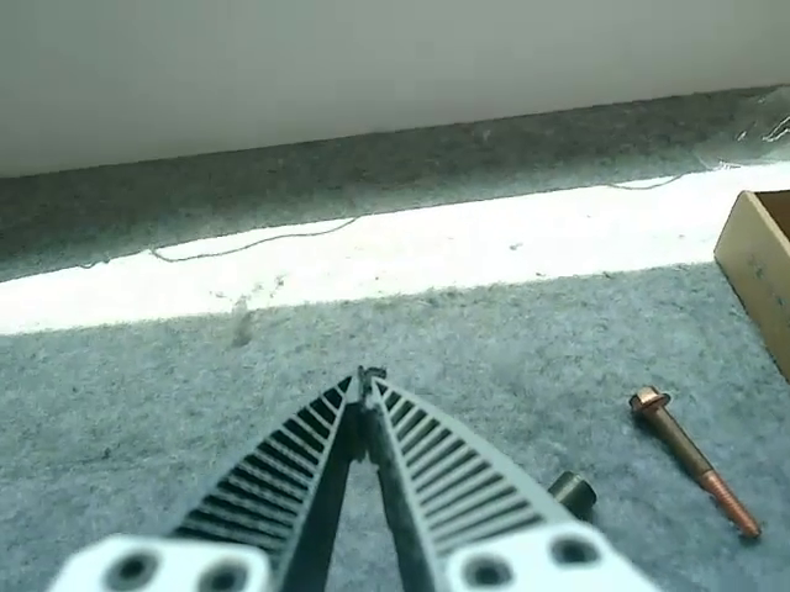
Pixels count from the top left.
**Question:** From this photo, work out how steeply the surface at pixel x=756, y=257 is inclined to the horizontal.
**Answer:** 89 degrees

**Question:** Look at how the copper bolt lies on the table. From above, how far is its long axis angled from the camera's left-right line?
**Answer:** 62 degrees

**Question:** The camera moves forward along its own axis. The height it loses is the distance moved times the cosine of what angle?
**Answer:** 44 degrees

